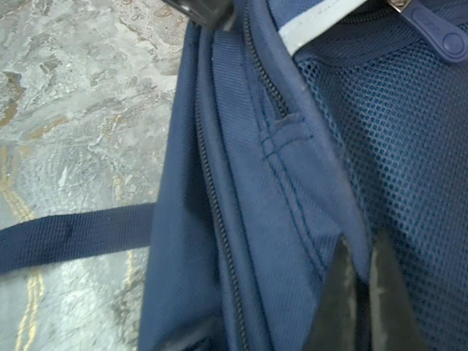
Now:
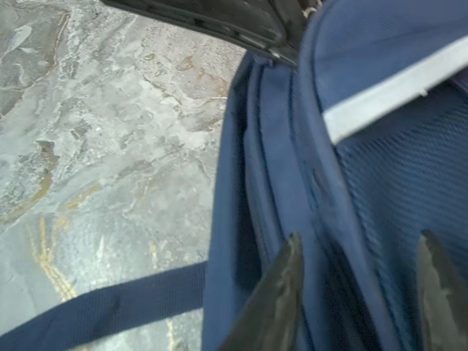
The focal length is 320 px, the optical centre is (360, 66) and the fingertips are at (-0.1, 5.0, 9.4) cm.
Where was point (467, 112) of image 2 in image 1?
[421, 52]
